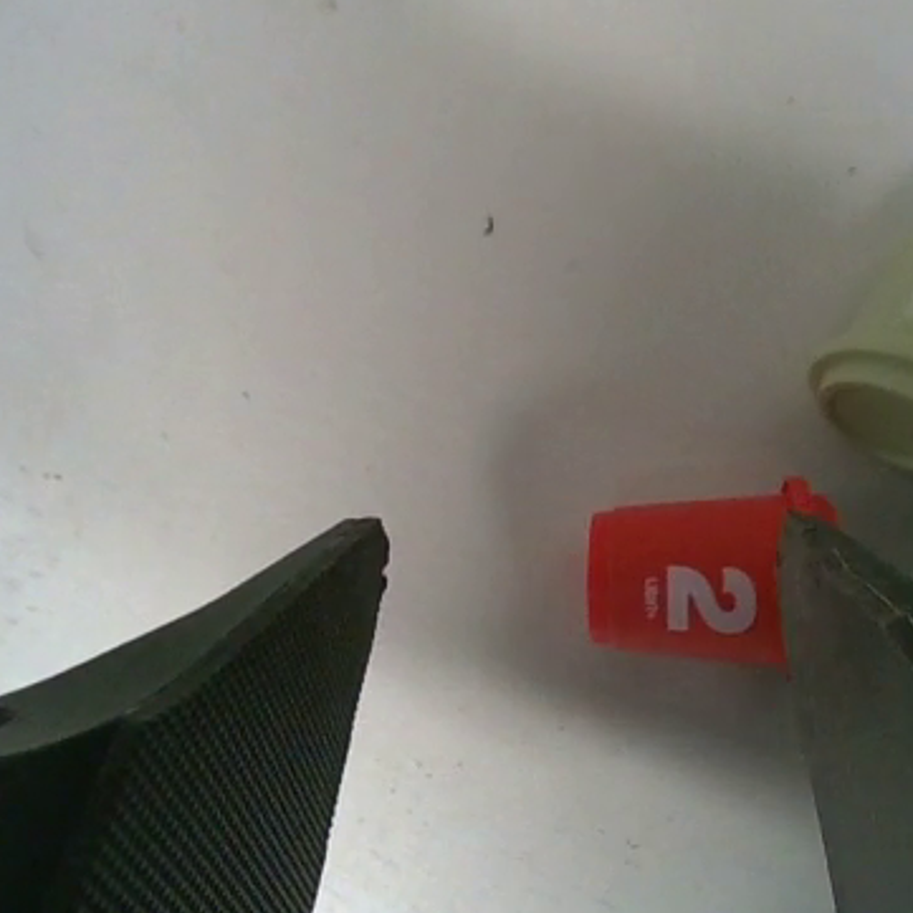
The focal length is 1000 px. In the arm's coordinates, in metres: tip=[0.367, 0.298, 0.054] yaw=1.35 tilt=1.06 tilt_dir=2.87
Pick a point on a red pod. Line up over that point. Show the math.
Red pod: pixel (679, 572)
Going straight down, the gripper lands at: (536, 559)
Offset right in the picture: about 0.023 m
Offset up in the picture: about -0.003 m
Picture right, in the arm's axes = (cos(yaw), sin(yaw)) = (cos(1.35), sin(1.35)) = (0.219, 0.976)
Picture up, in the arm's axes = (-sin(yaw), cos(yaw)) = (-0.976, 0.219)
Move = offset right * picture right + offset up * picture up = 0.023 * (0.219, 0.976) + (-0.003) * (-0.976, 0.219) = (0.008, 0.022) m
Target = tip + move = (0.367, 0.298) + (0.008, 0.022) = (0.375, 0.320) m
Length of the move = sqrt(0.008^2 + 0.022^2) = 0.023 m
Lined up before moving (within 0.02 m)? 0.023 >= 0.02, so no
